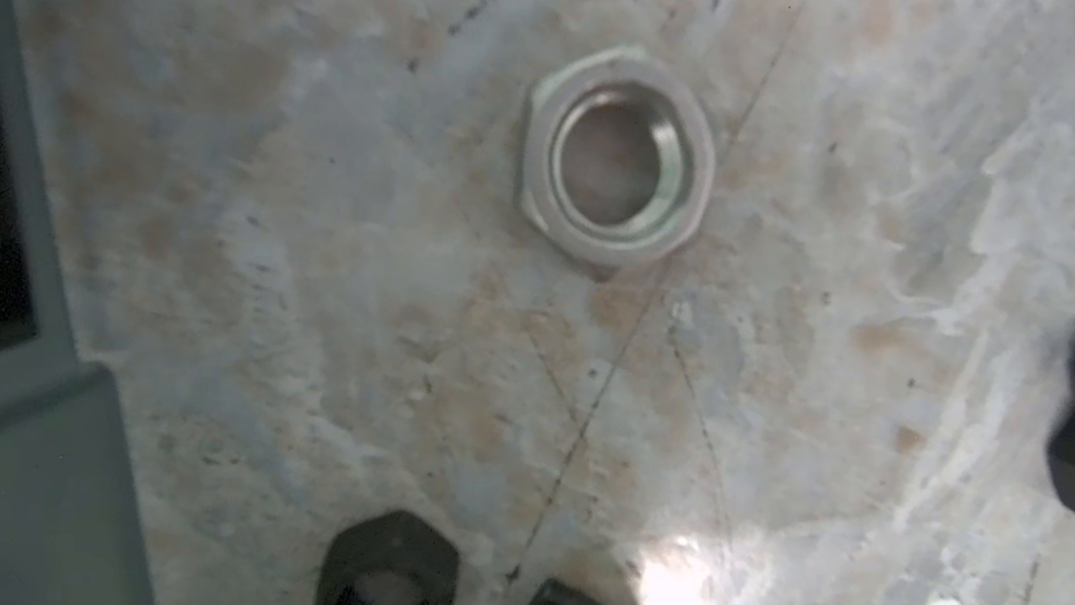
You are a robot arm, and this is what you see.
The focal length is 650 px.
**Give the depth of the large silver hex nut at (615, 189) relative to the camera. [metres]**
0.09 metres

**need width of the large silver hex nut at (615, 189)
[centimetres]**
2 centimetres

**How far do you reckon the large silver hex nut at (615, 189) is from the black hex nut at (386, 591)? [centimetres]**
6 centimetres

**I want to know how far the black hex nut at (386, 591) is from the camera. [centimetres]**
9 centimetres

